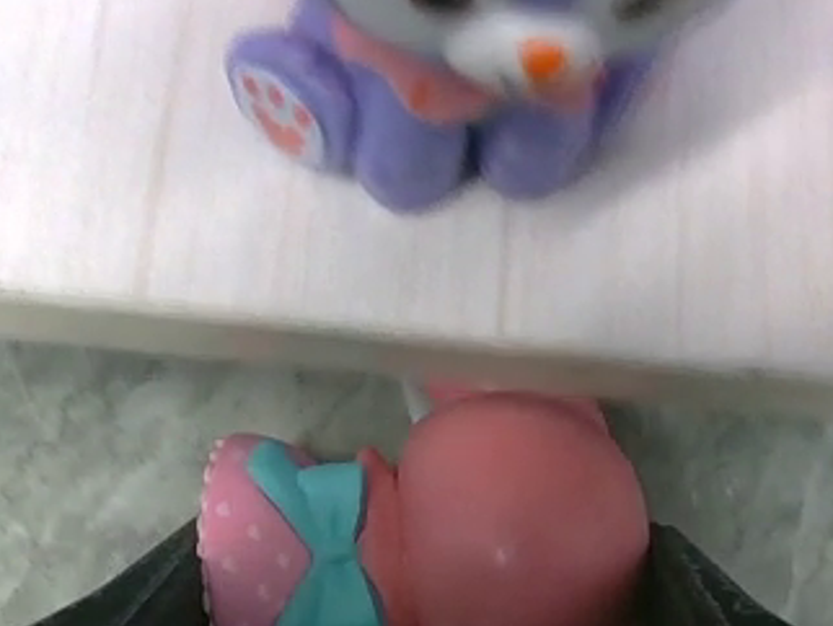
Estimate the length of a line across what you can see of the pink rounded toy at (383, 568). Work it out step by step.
Physical size ≈ 5.4 cm
Endpoints: (201, 549), (631, 594)
Size in pixels = √((631 - 201)² + (594 - 549)²) = 432 px
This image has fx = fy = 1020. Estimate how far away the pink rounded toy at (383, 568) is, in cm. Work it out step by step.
Distance = focal length · physical size / size in pixels = 1020 · 5.4 / 432 = 12.8 cm
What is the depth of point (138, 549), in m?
0.15
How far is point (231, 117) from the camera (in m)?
0.10
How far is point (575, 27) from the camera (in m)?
0.07
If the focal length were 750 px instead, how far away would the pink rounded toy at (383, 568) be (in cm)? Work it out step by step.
Distance = focal length · physical size / size in pixels = 750 · 5.4 / 432 = 9.4 cm
